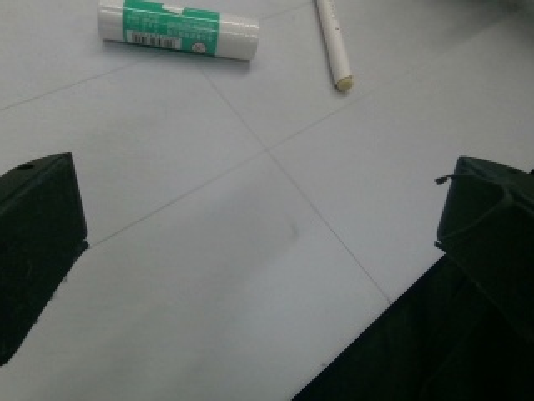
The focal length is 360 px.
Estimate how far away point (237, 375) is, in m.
0.154
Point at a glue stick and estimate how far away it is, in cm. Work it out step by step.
Location: (179, 29)
Edges: (99, 16), (257, 40)
Apparent span = √((257 − 99)² + (40 − 16)²) = 160 px
True span ≈ 9.4 cm
Distance from the camera = focal length × true span / apparent span = 360 × 9.4 / 160 = 21.1 cm
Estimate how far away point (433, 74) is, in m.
0.272
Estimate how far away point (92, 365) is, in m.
0.144
